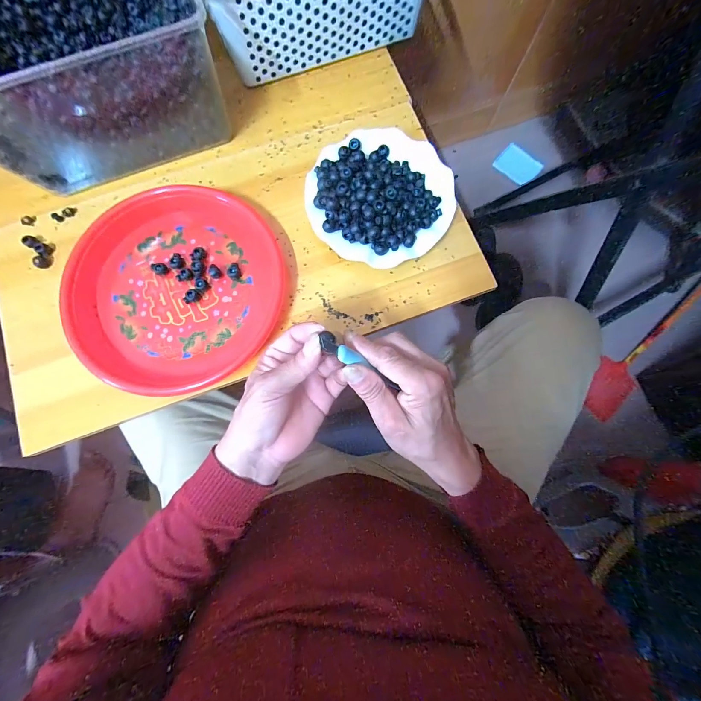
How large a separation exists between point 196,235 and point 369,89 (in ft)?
1.049

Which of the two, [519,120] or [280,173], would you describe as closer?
[280,173]

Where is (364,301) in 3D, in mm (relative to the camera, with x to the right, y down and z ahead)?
(17, -62, 387)

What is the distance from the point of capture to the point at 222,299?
381 millimetres

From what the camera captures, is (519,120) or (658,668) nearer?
(658,668)

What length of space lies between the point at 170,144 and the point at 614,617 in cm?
82.1

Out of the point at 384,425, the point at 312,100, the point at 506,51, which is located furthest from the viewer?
the point at 506,51

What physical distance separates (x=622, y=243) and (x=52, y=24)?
92.7 cm

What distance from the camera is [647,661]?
354 mm

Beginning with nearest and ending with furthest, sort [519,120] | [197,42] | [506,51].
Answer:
1. [197,42]
2. [506,51]
3. [519,120]

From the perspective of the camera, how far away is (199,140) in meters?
0.409

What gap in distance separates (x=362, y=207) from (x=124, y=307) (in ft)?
1.039

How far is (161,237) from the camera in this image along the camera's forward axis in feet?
1.306

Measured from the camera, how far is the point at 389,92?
44.0cm

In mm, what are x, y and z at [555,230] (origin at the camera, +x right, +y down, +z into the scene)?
(563, -331, 849)

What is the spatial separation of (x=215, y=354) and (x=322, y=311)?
0.139 metres

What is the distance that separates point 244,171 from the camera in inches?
16.58

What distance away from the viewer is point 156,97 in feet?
1.132

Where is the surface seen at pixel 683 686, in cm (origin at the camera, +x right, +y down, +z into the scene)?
(35.4, 35.7, 32.8)

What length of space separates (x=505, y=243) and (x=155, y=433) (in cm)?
96.6

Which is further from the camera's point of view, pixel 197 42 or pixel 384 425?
pixel 197 42

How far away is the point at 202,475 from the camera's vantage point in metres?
0.274

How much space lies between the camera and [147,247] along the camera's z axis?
0.396 meters
